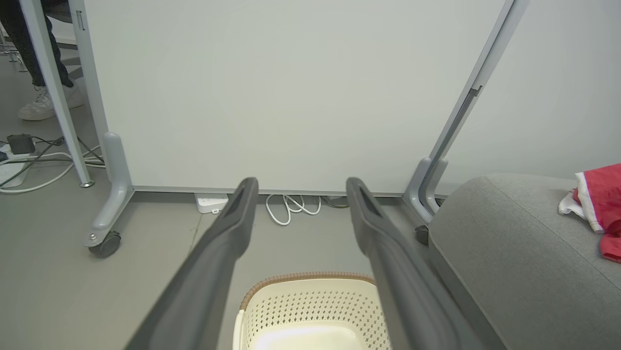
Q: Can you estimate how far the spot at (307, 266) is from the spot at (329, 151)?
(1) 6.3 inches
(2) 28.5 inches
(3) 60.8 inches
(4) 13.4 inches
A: (4)
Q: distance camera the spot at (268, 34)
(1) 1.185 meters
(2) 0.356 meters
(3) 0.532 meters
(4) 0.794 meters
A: (3)
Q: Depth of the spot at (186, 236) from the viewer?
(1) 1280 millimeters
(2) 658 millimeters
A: (2)
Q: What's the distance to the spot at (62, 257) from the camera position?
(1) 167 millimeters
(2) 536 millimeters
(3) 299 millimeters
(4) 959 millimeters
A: (2)
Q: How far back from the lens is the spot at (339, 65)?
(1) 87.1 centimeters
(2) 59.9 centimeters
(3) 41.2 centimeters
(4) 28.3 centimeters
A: (2)
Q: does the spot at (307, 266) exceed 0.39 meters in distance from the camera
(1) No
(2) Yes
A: (2)
